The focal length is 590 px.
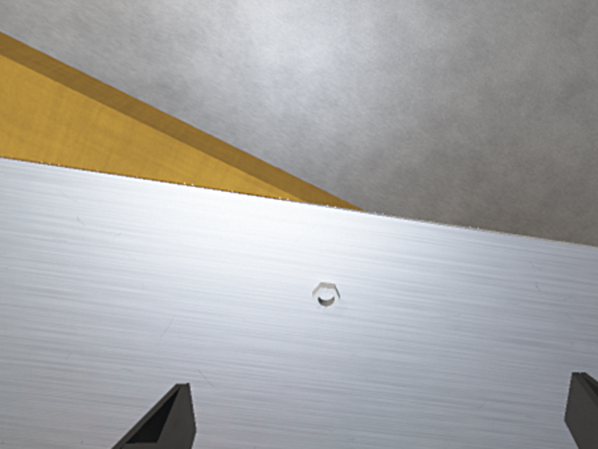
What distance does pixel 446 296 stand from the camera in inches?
9.13

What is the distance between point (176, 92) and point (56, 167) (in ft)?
2.251

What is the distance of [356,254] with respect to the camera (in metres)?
0.226

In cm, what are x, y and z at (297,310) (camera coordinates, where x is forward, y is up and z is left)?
(23.6, -3.5, 0.1)

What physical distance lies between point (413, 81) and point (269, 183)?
27.07 inches

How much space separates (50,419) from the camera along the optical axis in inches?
10.25

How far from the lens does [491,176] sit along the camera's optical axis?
908mm

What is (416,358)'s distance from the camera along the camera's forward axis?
24.4 cm

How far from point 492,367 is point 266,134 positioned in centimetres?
69.1

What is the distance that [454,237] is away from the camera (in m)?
0.222

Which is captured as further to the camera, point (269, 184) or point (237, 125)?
point (237, 125)

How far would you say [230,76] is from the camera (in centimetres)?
86.3

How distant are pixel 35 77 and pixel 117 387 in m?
0.128

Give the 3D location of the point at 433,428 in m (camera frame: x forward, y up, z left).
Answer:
(0.258, -0.092, -0.061)

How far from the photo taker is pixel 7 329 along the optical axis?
24.3 cm
